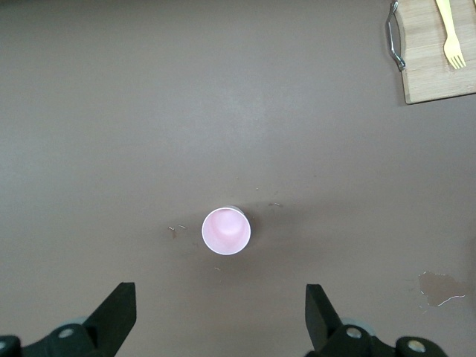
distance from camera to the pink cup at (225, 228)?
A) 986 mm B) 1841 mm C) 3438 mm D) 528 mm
D
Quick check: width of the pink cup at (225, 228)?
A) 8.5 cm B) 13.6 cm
A
